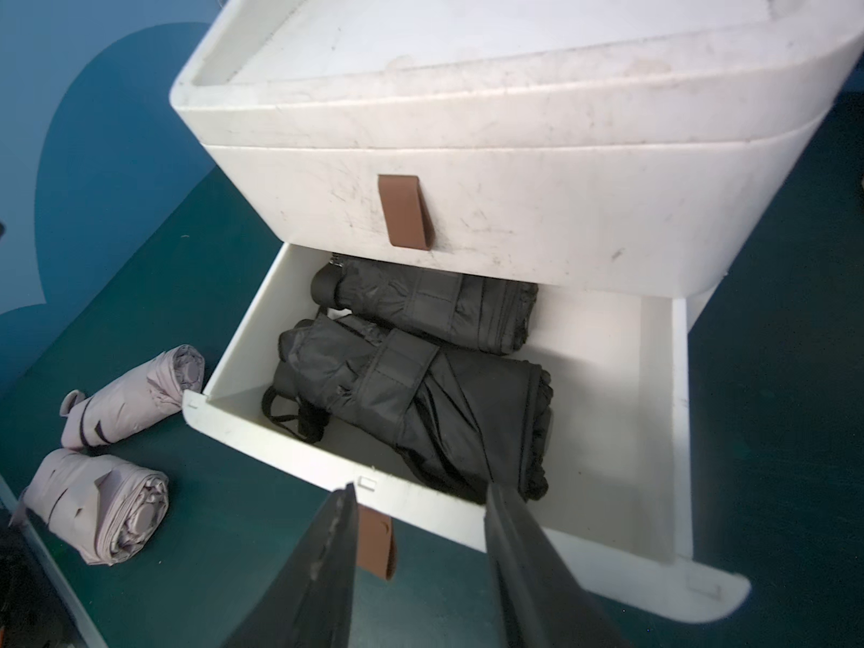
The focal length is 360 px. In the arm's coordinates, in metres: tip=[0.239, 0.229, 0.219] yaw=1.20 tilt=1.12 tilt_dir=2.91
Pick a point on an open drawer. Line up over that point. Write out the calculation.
Open drawer: at (289, 451)
Where the gripper would land: (459, 543)
Error right in the image: about -0.083 m
Error up in the image: about 0.037 m
Image right, in the arm's axes = (cos(yaw), sin(yaw)) = (cos(1.20), sin(1.20)) = (0.362, 0.932)
Image up, in the arm's axes = (-sin(yaw), cos(yaw)) = (-0.932, 0.362)
Move = error right * image right + error up * image up = -0.083 * (0.362, 0.932) + 0.037 * (-0.932, 0.362) = (-0.065, -0.064) m
Target = tip + move = (0.239, 0.229) + (-0.065, -0.064) = (0.174, 0.165) m
Length of the move = sqrt((-0.065)^2 + (-0.064)^2) = 0.091 m
Lined up before moving (within 0.02 m)? 0.091 >= 0.02, so no
